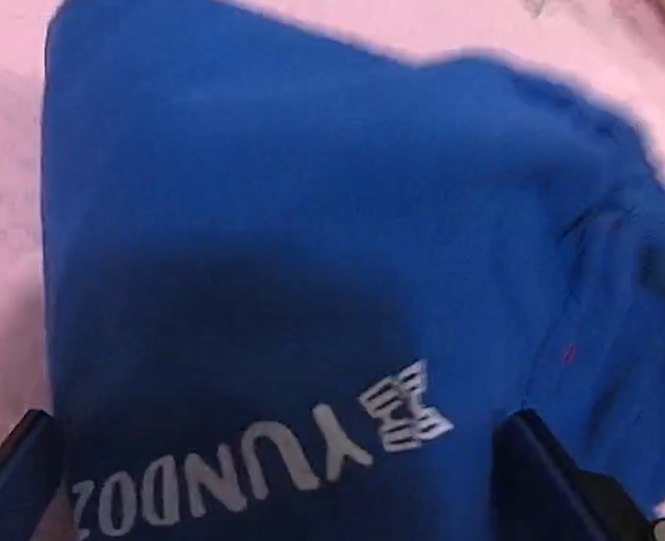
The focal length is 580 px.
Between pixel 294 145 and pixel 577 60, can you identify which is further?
pixel 577 60

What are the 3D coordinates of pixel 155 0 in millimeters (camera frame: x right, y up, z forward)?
(-46, 72, 135)

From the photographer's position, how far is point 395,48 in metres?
0.288

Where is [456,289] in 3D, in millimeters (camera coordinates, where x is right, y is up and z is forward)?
(26, -4, 120)

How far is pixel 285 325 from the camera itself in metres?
0.107

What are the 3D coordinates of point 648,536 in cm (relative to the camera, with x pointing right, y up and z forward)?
(4.9, -4.0, 7.1)

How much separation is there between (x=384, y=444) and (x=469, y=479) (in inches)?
0.74

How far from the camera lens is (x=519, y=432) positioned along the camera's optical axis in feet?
0.336

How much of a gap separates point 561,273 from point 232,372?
9.1 centimetres

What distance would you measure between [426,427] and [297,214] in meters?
0.049

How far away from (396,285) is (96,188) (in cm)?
6.7

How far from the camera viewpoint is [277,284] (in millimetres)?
109

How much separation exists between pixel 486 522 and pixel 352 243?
2.42 inches

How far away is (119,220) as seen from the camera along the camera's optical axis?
11.2cm

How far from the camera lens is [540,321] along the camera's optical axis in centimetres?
13.5

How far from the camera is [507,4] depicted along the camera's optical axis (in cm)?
40.1

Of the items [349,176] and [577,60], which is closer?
[349,176]

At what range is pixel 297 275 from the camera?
0.110m

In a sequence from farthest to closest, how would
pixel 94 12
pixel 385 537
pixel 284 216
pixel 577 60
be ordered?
pixel 577 60, pixel 94 12, pixel 284 216, pixel 385 537

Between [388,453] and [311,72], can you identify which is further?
[311,72]

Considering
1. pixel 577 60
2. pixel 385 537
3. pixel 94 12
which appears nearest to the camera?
pixel 385 537

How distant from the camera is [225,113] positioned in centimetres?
12.1
